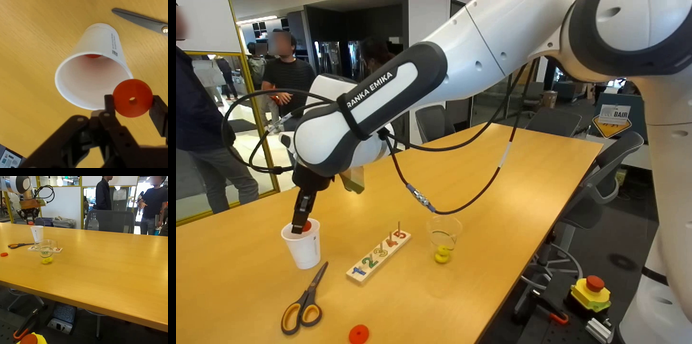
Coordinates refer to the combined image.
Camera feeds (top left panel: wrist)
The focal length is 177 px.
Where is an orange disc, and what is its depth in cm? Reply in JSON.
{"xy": [132, 89], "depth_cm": 15.3}
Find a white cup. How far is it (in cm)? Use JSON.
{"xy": [99, 41], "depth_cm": 19.8}
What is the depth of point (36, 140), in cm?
49.3
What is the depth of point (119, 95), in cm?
15.5
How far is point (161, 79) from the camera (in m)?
0.326
